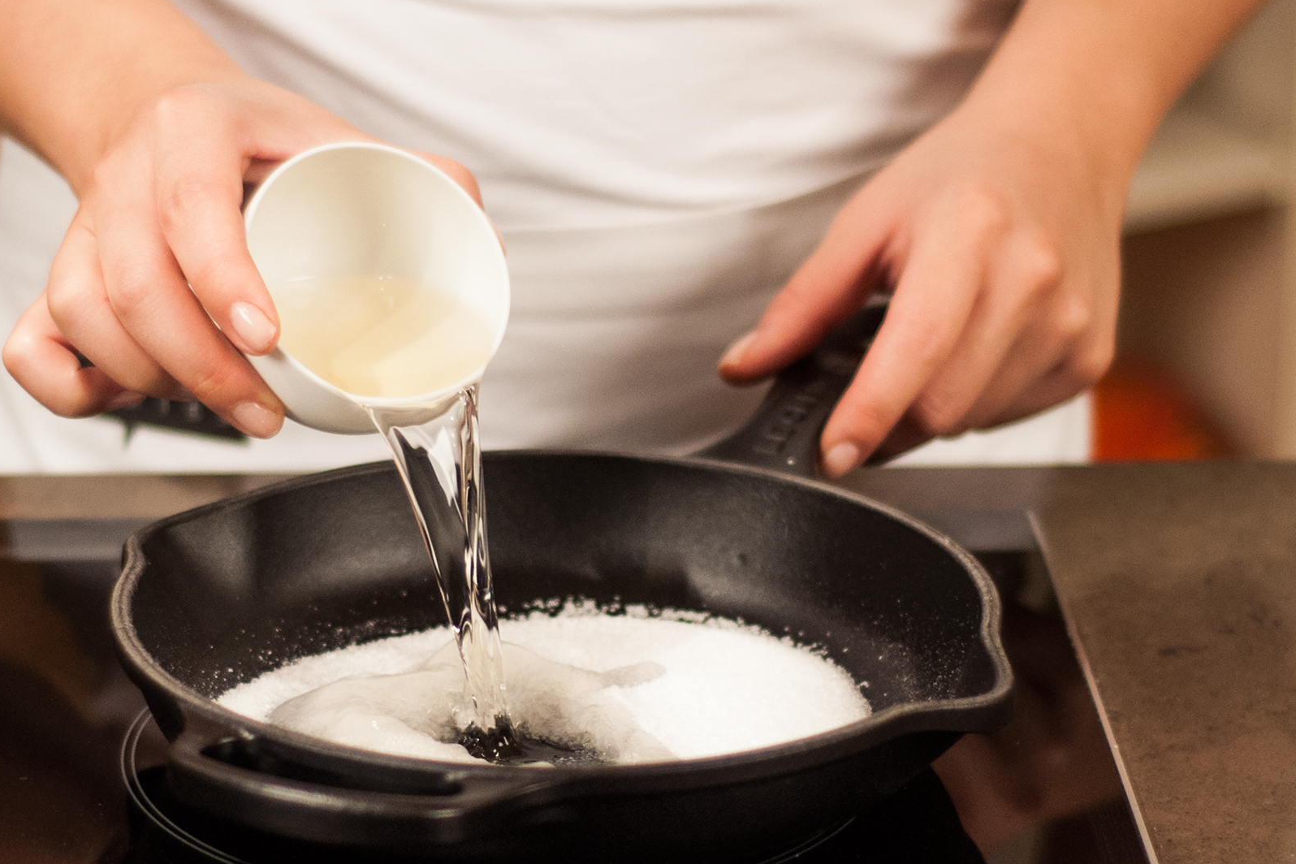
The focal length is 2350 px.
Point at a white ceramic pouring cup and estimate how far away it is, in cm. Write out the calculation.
Location: (370, 243)
Endpoints: (367, 143), (370, 432)
Size in pixels = sqrt((370 - 367)**2 + (432 - 143)**2) = 289 px
Actual size ~ 7.7 cm
Depth = focal length * actual size / size in pixels = 2350 * 7.7 / 289 = 62.6 cm
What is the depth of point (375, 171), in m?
0.620
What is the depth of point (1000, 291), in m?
0.690
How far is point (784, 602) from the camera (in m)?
0.674
